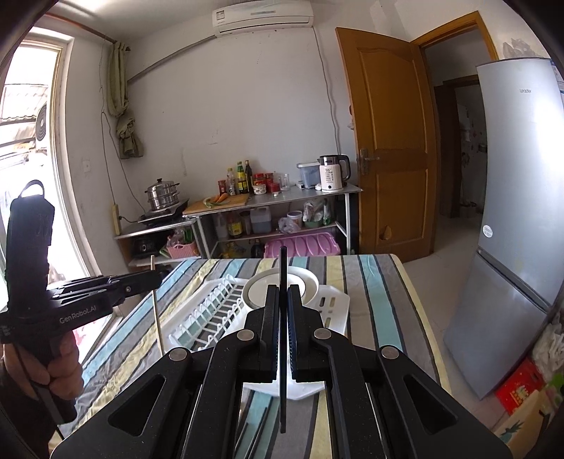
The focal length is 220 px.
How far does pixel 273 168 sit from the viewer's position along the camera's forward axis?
1.701 metres

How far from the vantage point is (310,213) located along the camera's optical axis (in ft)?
5.561

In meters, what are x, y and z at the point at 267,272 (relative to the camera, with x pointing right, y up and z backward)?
(-0.030, -0.078, -0.489)

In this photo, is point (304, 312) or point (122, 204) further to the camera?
point (122, 204)

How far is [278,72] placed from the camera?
1400mm

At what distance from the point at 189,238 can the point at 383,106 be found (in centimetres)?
166.9

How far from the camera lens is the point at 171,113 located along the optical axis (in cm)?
146.7

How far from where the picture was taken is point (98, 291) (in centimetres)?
11.2

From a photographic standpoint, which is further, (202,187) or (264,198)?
(202,187)

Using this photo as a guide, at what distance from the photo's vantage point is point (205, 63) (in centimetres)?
131.5

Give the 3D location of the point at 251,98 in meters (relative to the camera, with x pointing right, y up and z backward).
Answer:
(-0.230, 1.115, -1.485)

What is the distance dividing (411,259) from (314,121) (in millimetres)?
1469

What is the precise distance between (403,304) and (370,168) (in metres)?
1.213

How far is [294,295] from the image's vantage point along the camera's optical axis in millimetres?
108

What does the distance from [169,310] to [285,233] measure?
1.283 meters

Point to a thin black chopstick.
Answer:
(282, 339)

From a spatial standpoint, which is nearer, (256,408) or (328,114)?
(256,408)

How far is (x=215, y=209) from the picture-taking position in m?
1.345
